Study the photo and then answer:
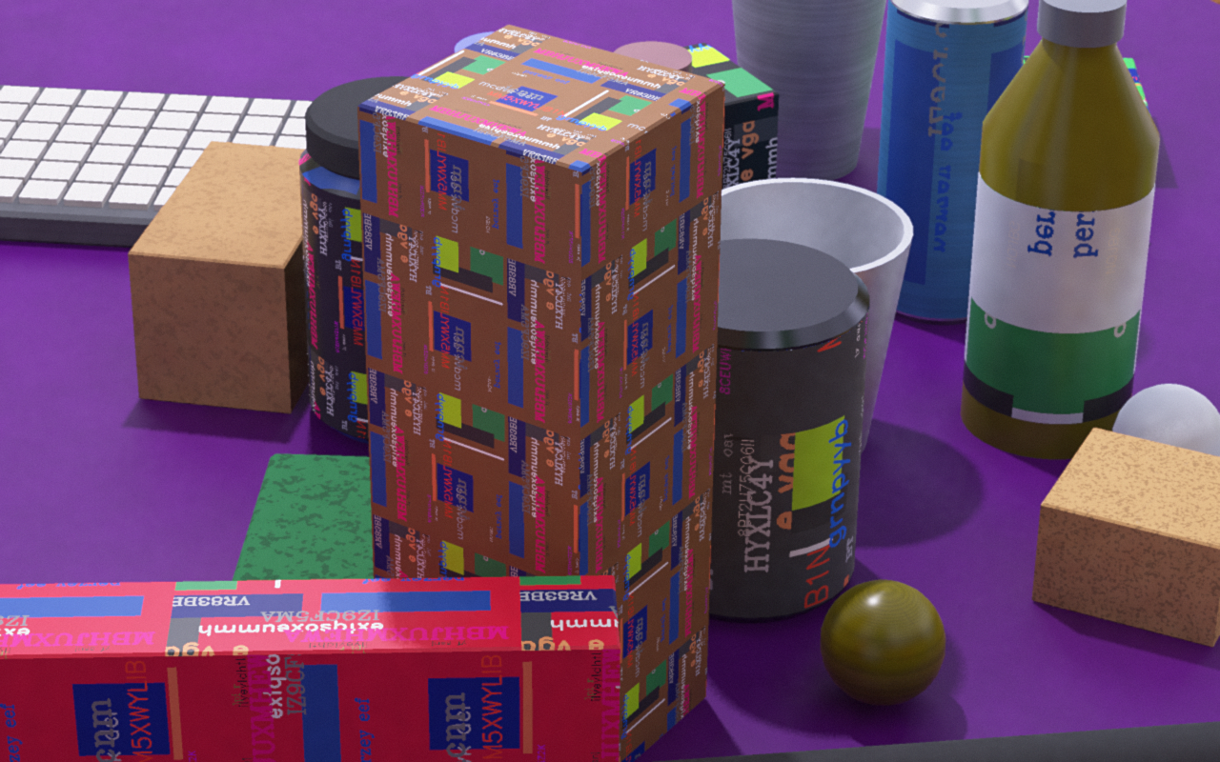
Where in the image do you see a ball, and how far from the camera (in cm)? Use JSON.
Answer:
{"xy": [883, 642], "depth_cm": 92.3}

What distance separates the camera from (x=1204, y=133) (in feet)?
4.388

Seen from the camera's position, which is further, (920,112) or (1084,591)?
(920,112)

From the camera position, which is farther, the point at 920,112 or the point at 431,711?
the point at 920,112

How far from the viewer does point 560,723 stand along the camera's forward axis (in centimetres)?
81.7

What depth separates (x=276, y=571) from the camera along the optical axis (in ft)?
3.088

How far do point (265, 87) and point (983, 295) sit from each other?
1.426 ft

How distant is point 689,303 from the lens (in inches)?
34.05

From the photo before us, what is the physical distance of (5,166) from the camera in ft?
4.118

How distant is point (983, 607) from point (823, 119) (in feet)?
1.093

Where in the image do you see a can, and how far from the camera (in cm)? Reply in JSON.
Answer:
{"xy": [942, 135], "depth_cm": 113.0}

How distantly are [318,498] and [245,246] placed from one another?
14.6cm

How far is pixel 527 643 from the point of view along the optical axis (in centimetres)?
80.7

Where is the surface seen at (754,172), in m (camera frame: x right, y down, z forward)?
(0.058, -0.084, 1.199)

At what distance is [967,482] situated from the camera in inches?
42.06

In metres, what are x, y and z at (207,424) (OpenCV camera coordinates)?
(-0.149, 0.016, 1.100)

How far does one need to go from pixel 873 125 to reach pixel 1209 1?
236 mm

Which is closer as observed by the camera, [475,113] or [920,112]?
[475,113]

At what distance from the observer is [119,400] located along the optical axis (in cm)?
111.5
